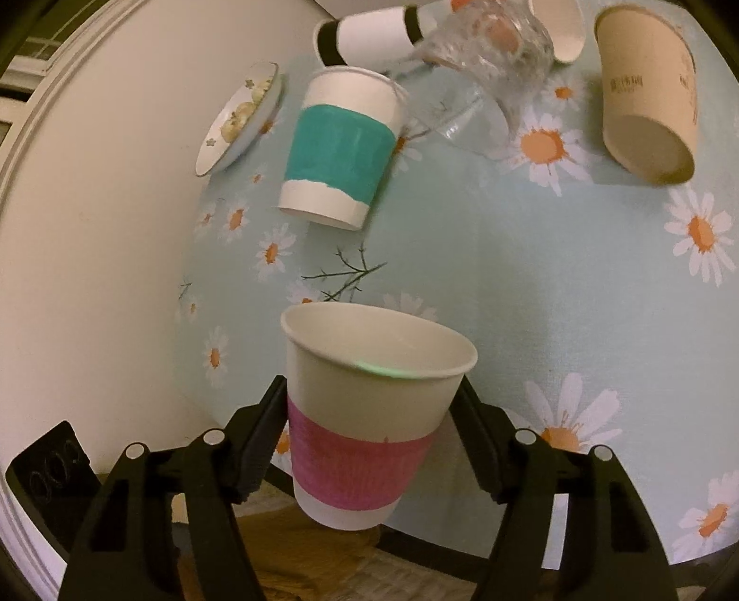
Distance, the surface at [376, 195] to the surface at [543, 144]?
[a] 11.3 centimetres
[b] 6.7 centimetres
[a] 11.3 centimetres
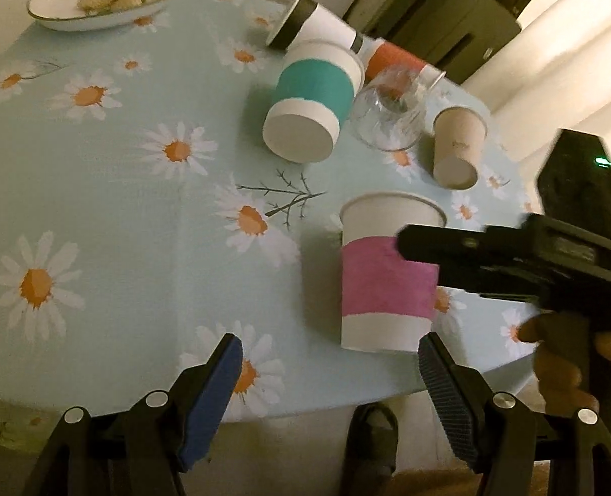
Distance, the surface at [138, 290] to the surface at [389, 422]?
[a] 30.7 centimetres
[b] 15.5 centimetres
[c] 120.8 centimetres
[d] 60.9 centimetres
[d] 60.9 centimetres
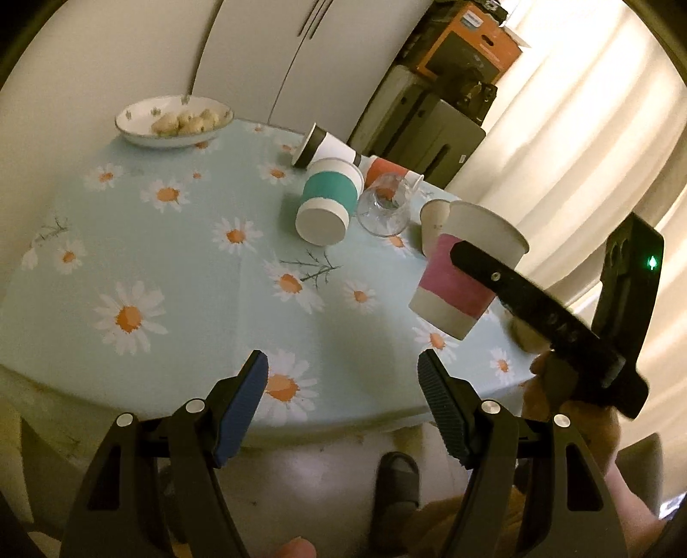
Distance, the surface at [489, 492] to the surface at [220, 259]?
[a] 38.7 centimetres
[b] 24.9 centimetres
[b] 24.9 centimetres
